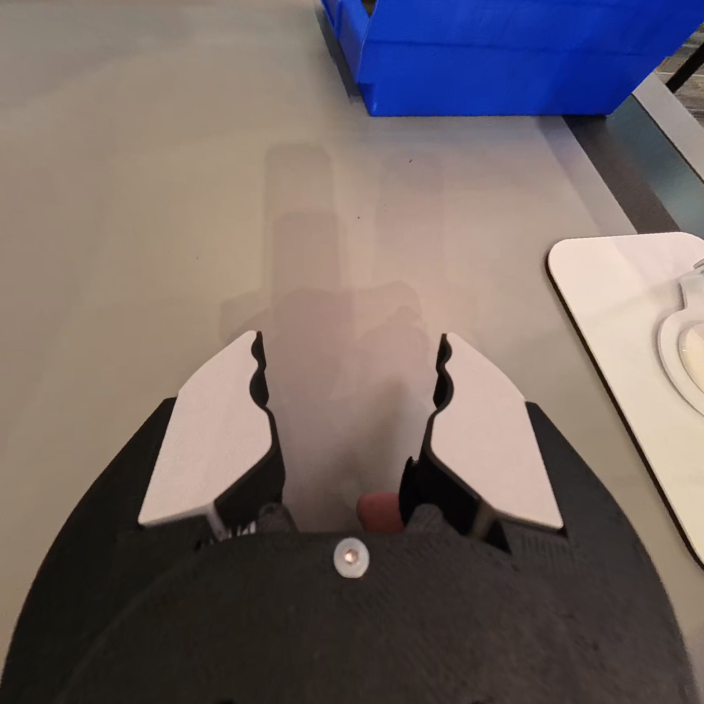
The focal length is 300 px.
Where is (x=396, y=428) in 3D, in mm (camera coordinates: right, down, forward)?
(24, 41, 158)

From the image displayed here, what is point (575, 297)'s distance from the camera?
0.671 ft

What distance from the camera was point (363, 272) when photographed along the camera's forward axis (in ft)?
0.64

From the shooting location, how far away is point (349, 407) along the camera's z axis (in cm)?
15.9

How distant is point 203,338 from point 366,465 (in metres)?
0.11

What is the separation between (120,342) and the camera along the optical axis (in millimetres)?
155

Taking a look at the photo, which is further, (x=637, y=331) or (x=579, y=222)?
(x=579, y=222)

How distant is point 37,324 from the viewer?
0.500 ft

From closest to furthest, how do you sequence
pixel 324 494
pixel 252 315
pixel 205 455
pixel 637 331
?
pixel 205 455 → pixel 324 494 → pixel 252 315 → pixel 637 331

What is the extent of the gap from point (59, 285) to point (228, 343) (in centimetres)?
9.7

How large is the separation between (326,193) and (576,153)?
0.814ft

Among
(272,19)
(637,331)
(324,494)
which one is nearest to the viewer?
(324,494)

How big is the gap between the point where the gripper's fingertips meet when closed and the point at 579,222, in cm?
23.0

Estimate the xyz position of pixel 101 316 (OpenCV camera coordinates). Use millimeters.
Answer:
(-134, -19, 159)

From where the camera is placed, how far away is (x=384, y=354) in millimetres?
174

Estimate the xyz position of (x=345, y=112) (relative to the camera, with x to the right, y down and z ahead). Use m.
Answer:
(-0.006, -0.205, 0.252)

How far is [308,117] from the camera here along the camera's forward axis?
24.3 cm

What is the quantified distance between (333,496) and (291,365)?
0.07m

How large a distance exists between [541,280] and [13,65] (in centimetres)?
41.8

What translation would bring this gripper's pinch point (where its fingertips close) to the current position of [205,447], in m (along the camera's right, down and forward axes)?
(-0.036, 0.032, -0.072)

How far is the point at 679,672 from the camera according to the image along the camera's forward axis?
0.04 meters

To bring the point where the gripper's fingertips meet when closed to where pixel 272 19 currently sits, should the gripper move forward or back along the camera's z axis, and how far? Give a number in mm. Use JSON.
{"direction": "forward", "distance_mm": 145}

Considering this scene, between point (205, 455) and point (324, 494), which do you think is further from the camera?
point (324, 494)

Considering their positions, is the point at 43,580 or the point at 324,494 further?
the point at 324,494

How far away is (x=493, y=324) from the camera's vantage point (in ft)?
0.63

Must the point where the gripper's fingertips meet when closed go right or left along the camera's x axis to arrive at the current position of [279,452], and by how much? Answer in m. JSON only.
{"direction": "left", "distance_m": 0.018}

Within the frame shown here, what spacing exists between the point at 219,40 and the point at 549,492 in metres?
0.40
